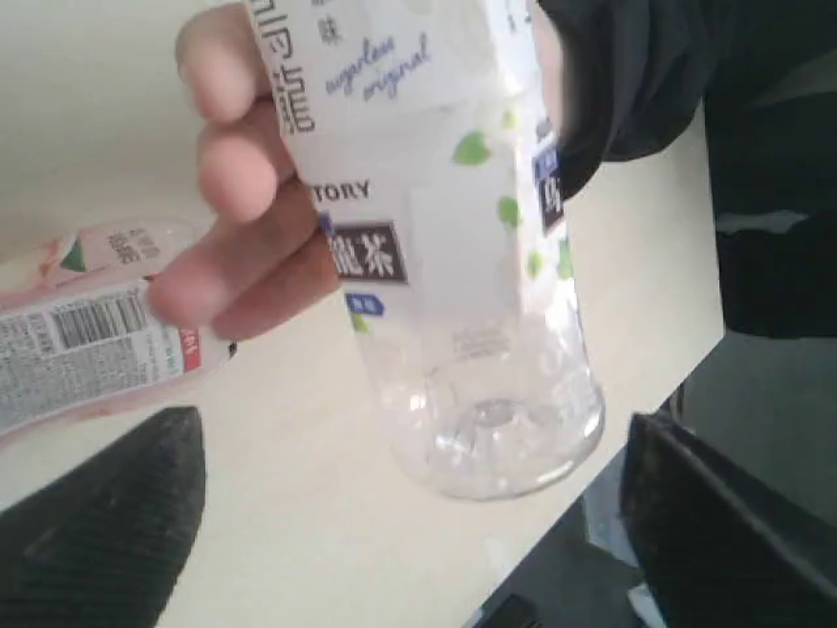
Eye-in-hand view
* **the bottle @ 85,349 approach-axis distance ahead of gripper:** 7.7 cm
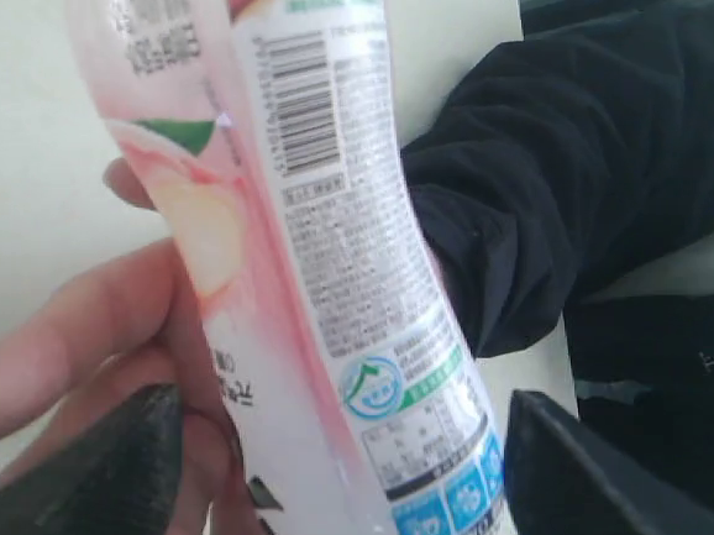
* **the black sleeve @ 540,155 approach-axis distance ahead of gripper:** 28.4 cm
